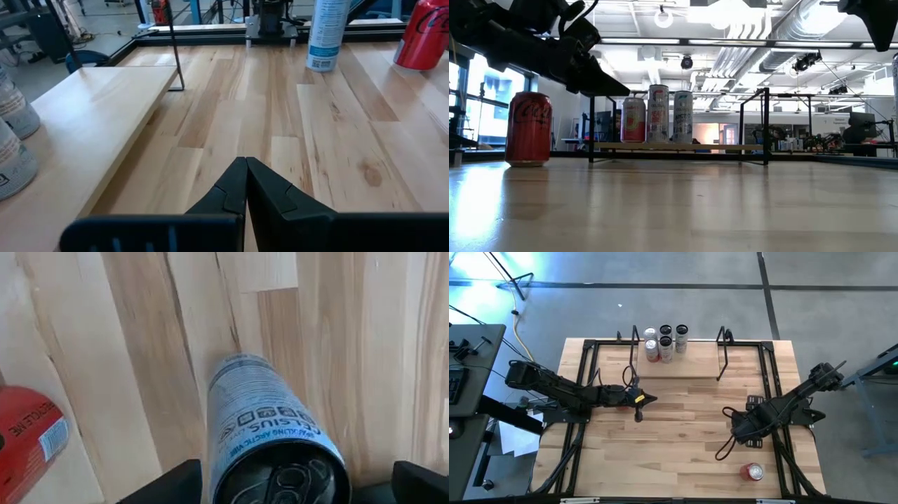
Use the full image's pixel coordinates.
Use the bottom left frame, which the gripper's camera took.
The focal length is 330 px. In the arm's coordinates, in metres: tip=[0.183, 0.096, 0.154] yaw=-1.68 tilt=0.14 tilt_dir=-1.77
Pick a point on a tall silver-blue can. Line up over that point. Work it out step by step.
Tall silver-blue can: pixel (268, 453)
Going straight down, the gripper lands at: (299, 453)
Error right in the picture ≈ -0.011 m
Error up in the picture ≈ 0.001 m
Picture right, in the arm's axes = (cos(yaw), sin(yaw)) = (cos(-1.68), sin(-1.68)) = (-0.109, -0.994)
Picture up, in the arm's axes = (-sin(yaw), cos(yaw)) = (0.994, -0.109)
Move = error right × picture right + error up × picture up = -0.011 × (-0.109, -0.994) + 0.001 × (0.994, -0.109) = (0.002, 0.011) m
New position = tip + move = (0.183, 0.096) + (0.002, 0.011) = (0.185, 0.107) m
Distance to move = √(0.002² + 0.011²) = 0.011 m
Lined up before moving (within 0.02 m)? 0.011 < 0.02, so yes
